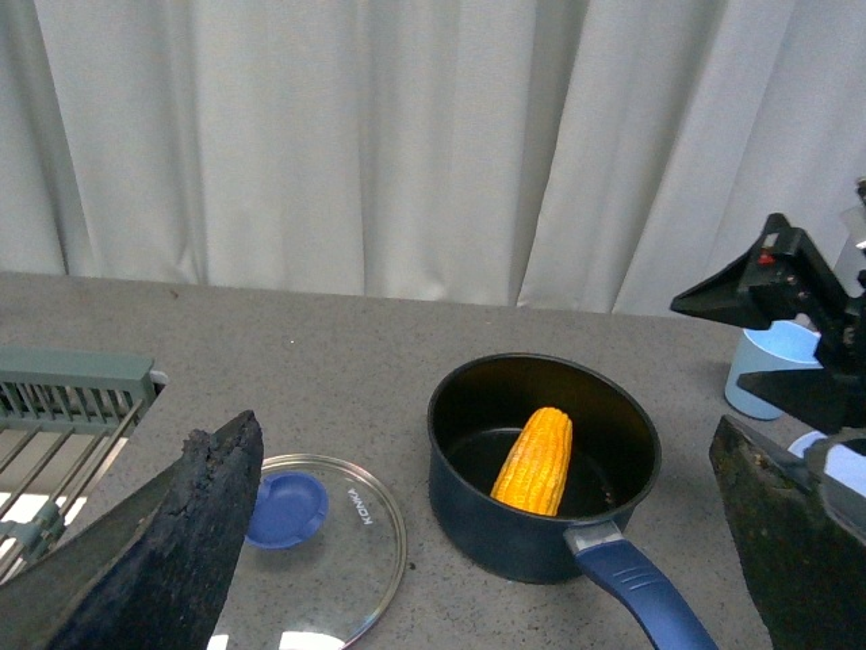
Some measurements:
distance left right from fingers to the pot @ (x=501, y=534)?
1.4 in to the right
How far forward of the tool tip is the pot, along the tool axis?
6.3 in
My camera shows the pot; should I move up or down in this frame to point straight at it?
Down
